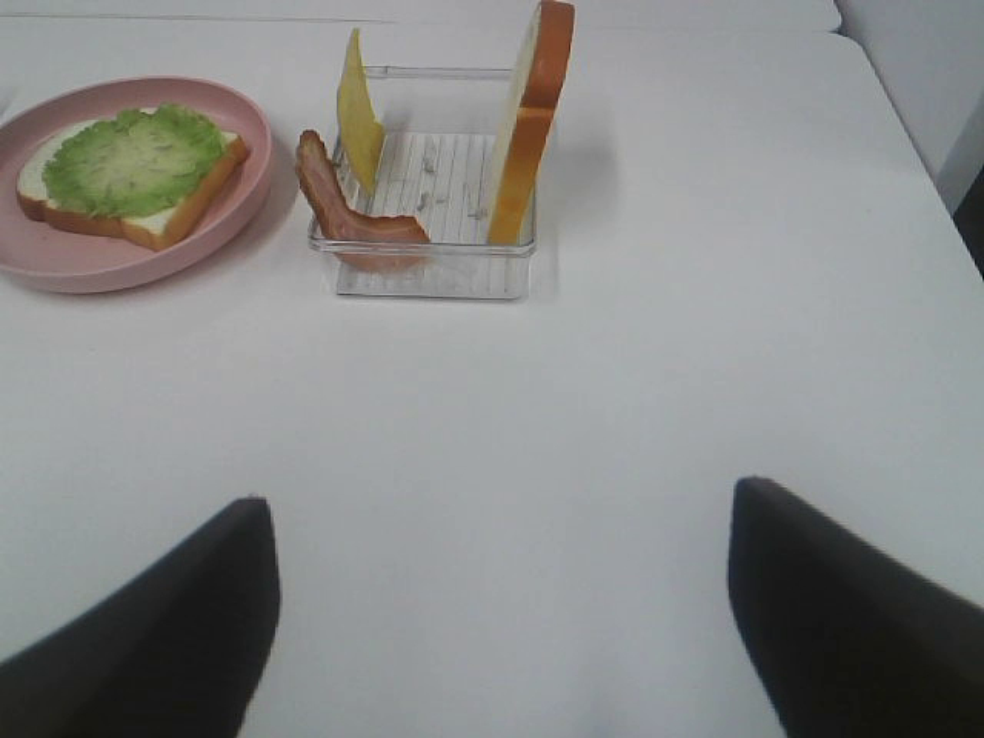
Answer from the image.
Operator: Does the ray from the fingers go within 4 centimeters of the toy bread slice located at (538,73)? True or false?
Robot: false
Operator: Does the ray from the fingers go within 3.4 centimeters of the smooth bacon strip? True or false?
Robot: false
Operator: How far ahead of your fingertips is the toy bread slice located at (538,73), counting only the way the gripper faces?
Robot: about 33.2 centimeters
